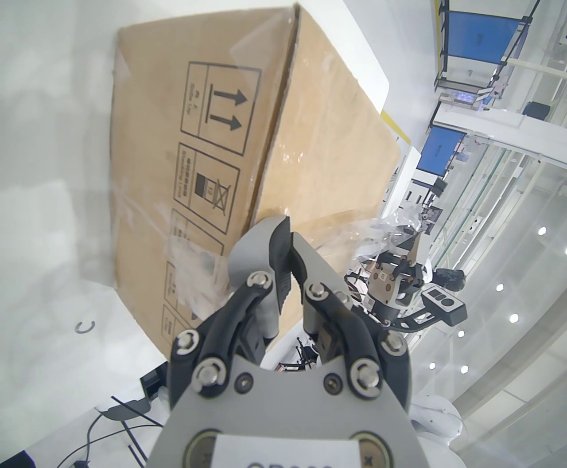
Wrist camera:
The nearer to the camera, of the point at <504, 265> and the point at <220, 237>, is the point at <220, 237>.
The nearer to the camera, of the point at <117, 206> and the point at <399, 190>, is the point at <117, 206>.
The nearer to the camera, of the point at <188, 104> and the point at <128, 447>, is the point at <188, 104>.
The distance between the lens and the point at <439, 33> is 2.9 m.
